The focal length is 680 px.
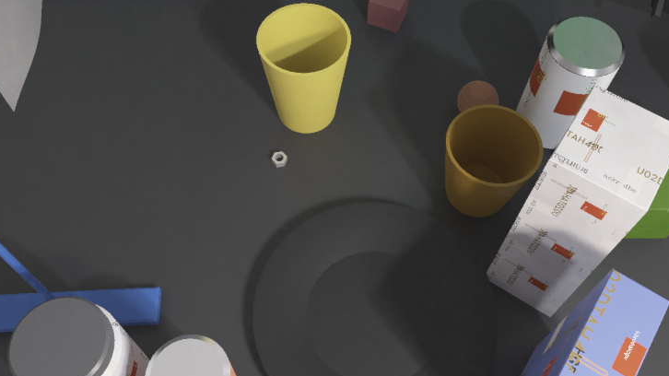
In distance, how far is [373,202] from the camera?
0.617 m

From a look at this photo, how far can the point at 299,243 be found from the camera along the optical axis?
59.9cm

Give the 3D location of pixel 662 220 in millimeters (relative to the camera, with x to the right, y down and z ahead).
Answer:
(284, 28, 587)

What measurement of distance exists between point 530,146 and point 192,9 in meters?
0.396

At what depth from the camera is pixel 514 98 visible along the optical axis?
69.5 cm

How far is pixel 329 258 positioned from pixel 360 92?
18.8cm

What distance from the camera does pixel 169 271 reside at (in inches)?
23.59

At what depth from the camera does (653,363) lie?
56.5 cm

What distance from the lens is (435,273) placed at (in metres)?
0.594

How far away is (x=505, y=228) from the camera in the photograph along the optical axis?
62.3 cm

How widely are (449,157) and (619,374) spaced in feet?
0.769

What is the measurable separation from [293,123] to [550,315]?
29.2 cm

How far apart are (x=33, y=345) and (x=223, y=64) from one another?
37.3cm

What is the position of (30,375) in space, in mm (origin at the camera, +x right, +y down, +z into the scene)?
(-182, 112, 412)

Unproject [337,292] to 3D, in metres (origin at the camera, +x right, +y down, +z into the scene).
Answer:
(0.003, 0.090, 0.587)

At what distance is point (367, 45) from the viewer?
28.56 inches

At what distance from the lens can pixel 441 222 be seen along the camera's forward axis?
625mm
